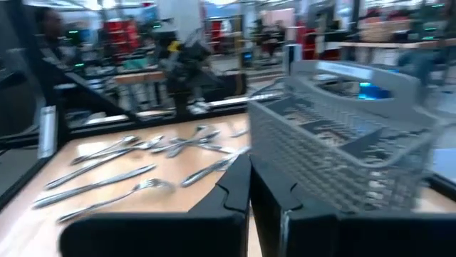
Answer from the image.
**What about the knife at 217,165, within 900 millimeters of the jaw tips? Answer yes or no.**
Yes

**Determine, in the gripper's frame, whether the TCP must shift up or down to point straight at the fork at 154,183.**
Down

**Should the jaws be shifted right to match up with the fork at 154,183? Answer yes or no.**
No

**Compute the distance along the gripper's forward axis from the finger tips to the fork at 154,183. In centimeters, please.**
25 centimeters

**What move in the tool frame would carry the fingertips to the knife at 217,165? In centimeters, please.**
Left 3 centimeters, down 19 centimeters and forward 33 centimeters

